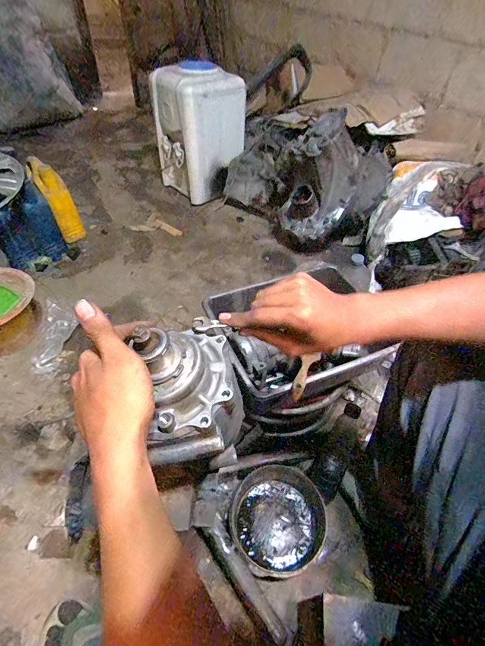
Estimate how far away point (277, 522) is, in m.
0.646
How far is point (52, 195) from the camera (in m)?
1.226
